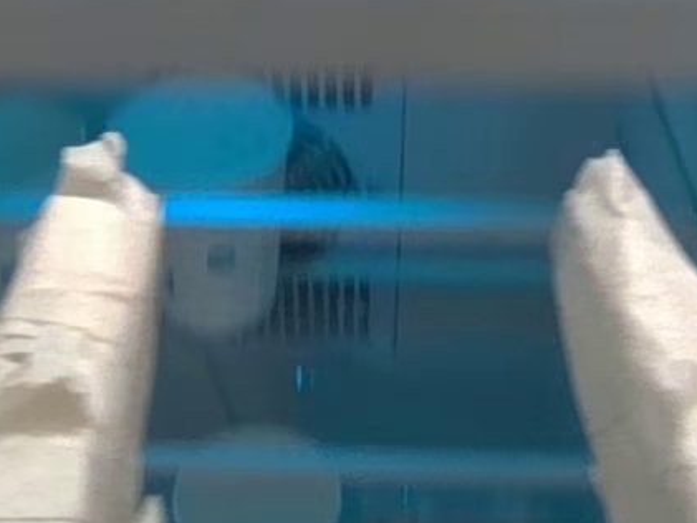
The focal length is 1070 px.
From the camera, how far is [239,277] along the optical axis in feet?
1.49

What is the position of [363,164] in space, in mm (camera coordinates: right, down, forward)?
(5, -44, 487)

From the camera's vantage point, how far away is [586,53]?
19.4 centimetres

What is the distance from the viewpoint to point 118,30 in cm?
19.2

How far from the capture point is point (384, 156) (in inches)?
19.14

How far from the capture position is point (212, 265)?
0.44 metres

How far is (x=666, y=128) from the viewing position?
371 millimetres

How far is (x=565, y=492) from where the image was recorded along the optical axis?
17.56 inches

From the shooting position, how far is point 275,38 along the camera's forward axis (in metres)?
0.19

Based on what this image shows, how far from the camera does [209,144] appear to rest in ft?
1.40
